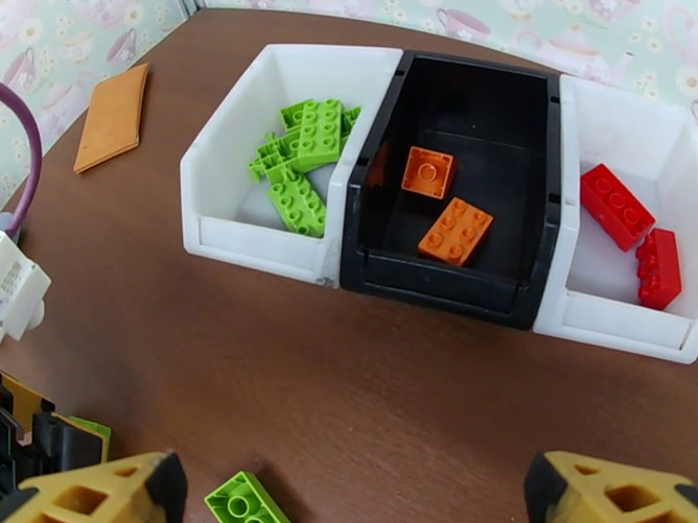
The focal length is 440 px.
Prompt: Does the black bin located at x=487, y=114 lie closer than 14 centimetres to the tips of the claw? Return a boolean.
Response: False

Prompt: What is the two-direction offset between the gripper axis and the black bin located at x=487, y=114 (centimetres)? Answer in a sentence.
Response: To center the black bin located at x=487, y=114 on the tool axis, the gripper moves 9.4 centimetres to the right and 4.4 centimetres up.

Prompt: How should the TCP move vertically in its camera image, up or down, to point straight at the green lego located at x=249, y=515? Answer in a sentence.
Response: Per the wrist feed, pointing the jaws at the green lego located at x=249, y=515 needs a move down.

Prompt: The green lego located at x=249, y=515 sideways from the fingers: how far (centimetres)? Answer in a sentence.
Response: Seen from the wrist camera, the green lego located at x=249, y=515 is offset from the fingertips by 6.9 centimetres to the left.

